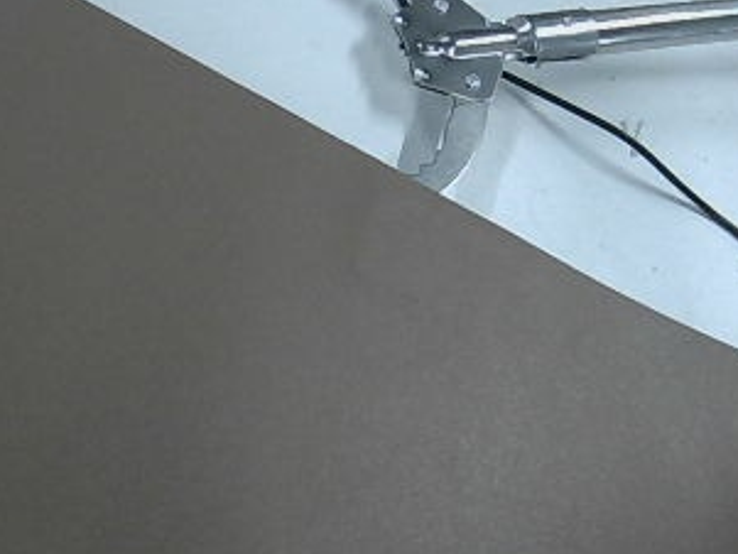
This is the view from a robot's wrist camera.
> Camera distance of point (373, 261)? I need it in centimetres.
It's 28.0 centimetres away.
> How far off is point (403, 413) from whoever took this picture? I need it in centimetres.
Estimated at 26.4 centimetres.
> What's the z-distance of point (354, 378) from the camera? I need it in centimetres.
Looks like 26.2 centimetres.
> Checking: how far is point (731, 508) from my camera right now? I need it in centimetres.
Around 29.3 centimetres.
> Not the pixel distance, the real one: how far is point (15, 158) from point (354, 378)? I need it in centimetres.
About 9.0 centimetres, straight-line.
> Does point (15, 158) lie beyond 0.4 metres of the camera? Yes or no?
no
